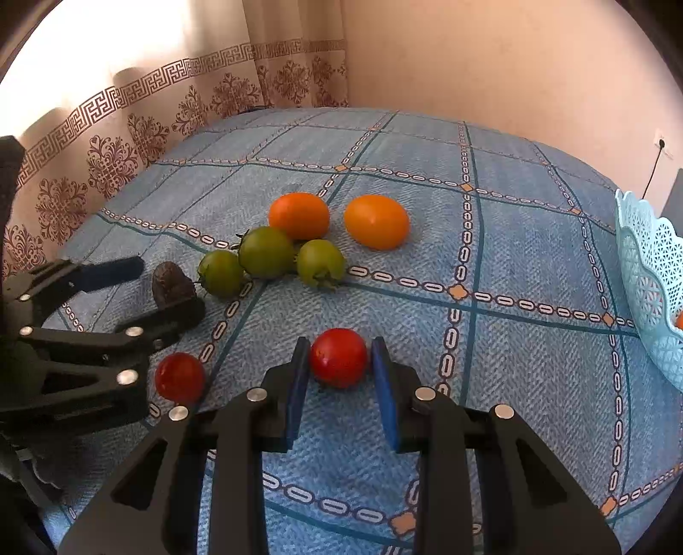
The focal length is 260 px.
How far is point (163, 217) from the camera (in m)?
0.22
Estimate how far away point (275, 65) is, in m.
0.55
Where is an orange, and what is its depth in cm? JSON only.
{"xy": [375, 220], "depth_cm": 15.8}
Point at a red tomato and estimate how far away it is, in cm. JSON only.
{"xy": [340, 351], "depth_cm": 10.7}
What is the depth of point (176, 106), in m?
0.37
